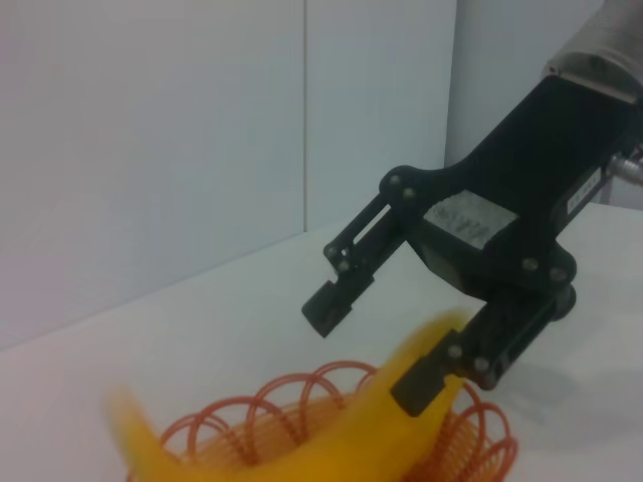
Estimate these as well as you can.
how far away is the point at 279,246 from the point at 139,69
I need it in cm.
24.8 centimeters

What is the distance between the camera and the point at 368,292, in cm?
54.2 centimeters

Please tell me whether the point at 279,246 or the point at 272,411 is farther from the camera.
the point at 279,246

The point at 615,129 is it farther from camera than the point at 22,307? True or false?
false

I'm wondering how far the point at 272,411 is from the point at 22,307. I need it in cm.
24.4 centimeters

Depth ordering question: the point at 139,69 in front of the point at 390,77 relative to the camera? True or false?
true

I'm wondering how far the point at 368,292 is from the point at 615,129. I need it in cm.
33.5 centimeters

